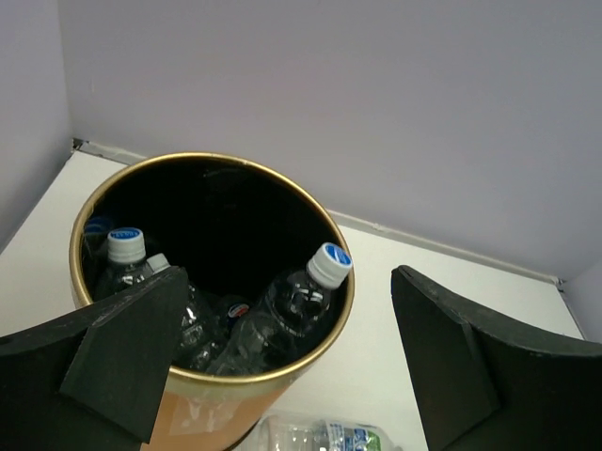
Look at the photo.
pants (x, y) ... no pants in this image
line length pixel column 544, row 166 to the blue-white cap seen at column 330, row 265 (m) ... 0.62
camera-to-pixel column 369, row 356 distance (m) ... 0.58
